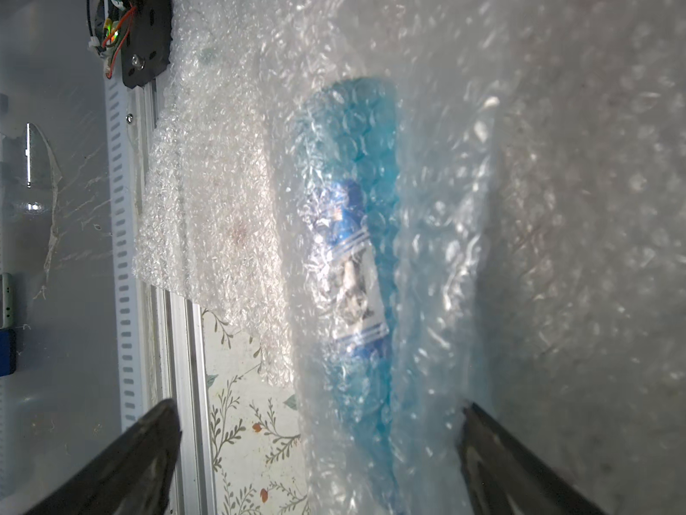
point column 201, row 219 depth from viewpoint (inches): 9.3
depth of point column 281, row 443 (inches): 8.0
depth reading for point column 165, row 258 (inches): 10.1
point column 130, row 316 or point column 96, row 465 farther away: point column 130, row 316
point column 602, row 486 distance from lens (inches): 5.3
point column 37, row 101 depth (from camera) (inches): 14.9
